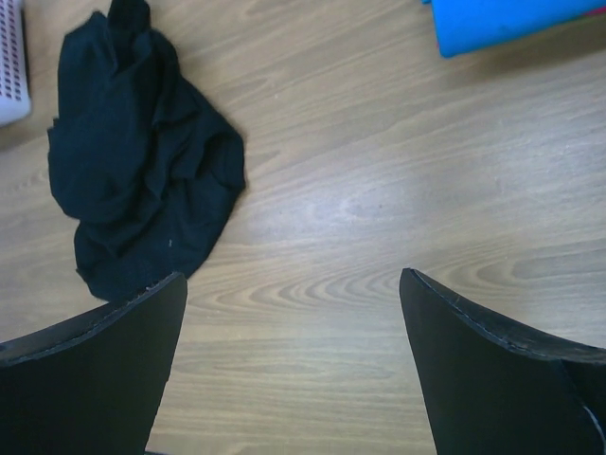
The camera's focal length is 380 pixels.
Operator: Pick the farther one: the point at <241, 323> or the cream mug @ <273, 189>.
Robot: Not in this picture.
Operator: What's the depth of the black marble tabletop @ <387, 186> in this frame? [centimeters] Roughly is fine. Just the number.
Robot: No black marble tabletop in this image.
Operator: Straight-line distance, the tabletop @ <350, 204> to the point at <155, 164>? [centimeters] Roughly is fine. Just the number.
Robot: 22
